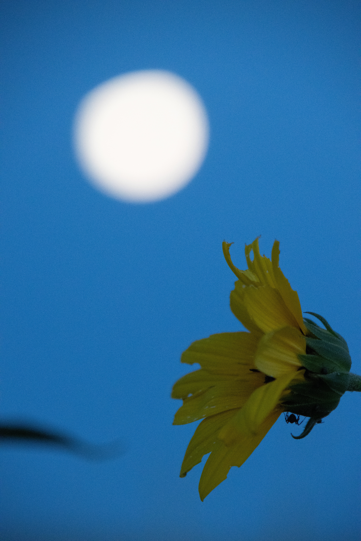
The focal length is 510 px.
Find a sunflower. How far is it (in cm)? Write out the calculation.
Position in the image: (258, 370)
Opposite edges: (199, 494), (295, 292)
Size in pixels = sqrt((295 - 199)^2 + (494 - 292)^2) = 224 px
Real size ≈ 6.4 cm
Depth = focal length * real size / size in pixels = 510 * 6.4 / 224 = 14.6 cm
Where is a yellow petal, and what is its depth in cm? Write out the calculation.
Position in the image: (231, 456)
Opposite edges: (199, 487), (280, 412)
Size in pixels = sqrt((280 - 199)^2 + (487 - 412)^2) = 110 px
Real size ≈ 3.0 cm
Depth = focal length * real size / size in pixels = 510 * 3.0 / 110 = 13.9 cm
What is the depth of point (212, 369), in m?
0.149
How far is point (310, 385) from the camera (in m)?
0.148
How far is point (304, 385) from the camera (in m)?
0.148
